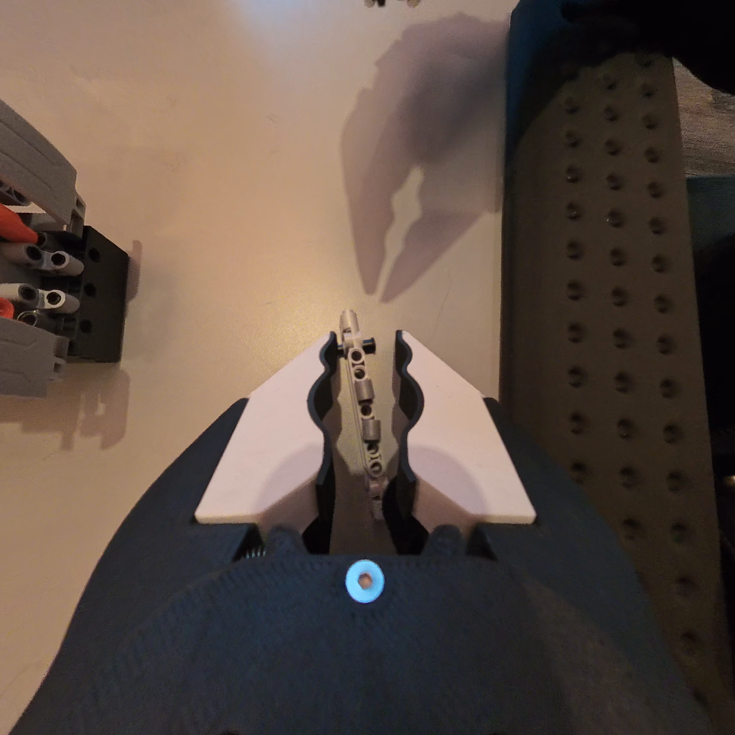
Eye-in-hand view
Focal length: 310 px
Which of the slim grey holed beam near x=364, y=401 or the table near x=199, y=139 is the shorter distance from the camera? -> The slim grey holed beam
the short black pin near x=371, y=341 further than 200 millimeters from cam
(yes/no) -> No
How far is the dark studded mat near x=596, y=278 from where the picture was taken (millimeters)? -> 154 millimeters
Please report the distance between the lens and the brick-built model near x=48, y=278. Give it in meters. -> 0.13 meters
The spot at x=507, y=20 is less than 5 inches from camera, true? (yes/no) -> No
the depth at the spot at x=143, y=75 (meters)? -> 0.17 meters
